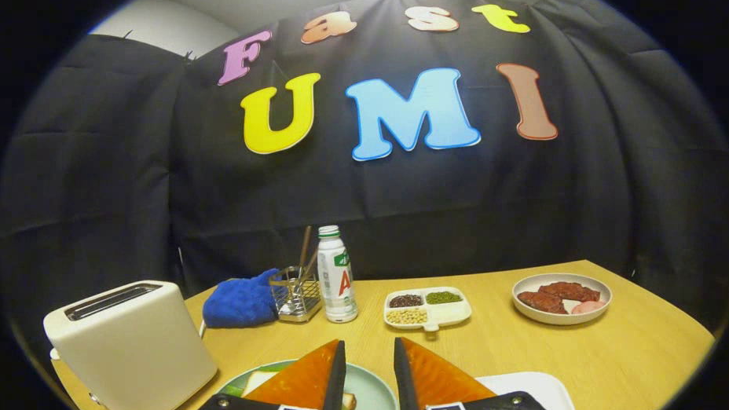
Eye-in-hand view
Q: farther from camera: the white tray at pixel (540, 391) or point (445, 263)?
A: point (445, 263)
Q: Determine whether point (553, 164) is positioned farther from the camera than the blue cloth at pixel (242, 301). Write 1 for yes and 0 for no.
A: 1
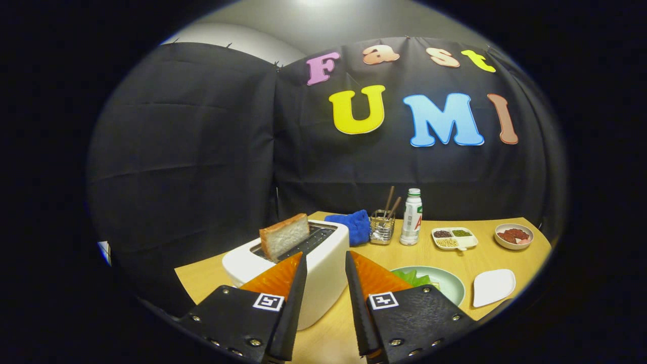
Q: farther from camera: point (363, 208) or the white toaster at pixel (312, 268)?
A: point (363, 208)
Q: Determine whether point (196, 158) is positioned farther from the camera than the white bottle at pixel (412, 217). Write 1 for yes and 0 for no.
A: 1
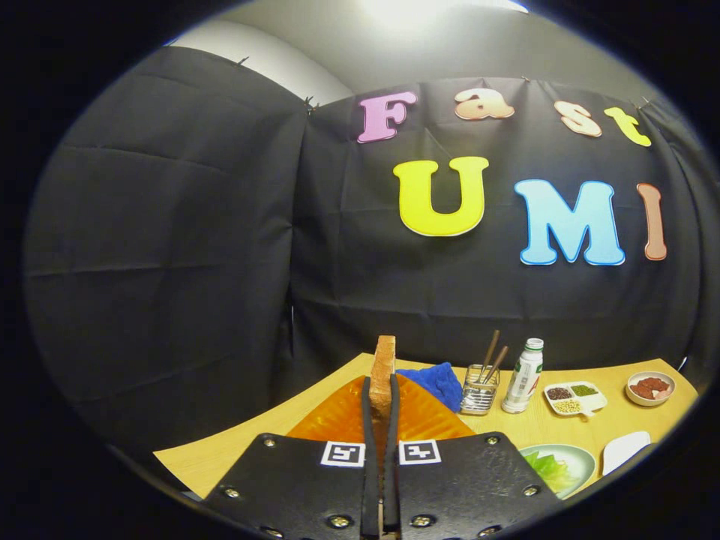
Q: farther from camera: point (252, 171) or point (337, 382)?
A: point (252, 171)
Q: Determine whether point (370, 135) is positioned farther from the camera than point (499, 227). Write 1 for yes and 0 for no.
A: 1
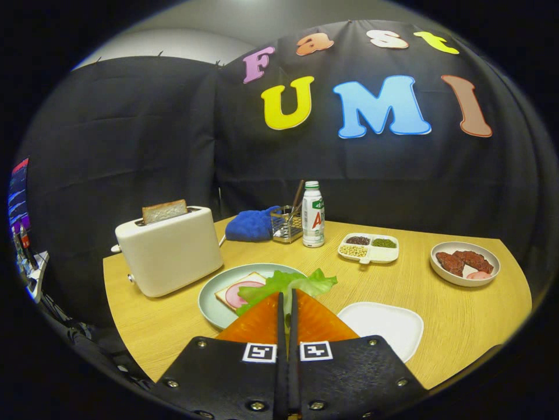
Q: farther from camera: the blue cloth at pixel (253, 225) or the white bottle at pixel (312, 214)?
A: the blue cloth
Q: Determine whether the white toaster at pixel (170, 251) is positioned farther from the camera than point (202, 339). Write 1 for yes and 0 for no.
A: 1
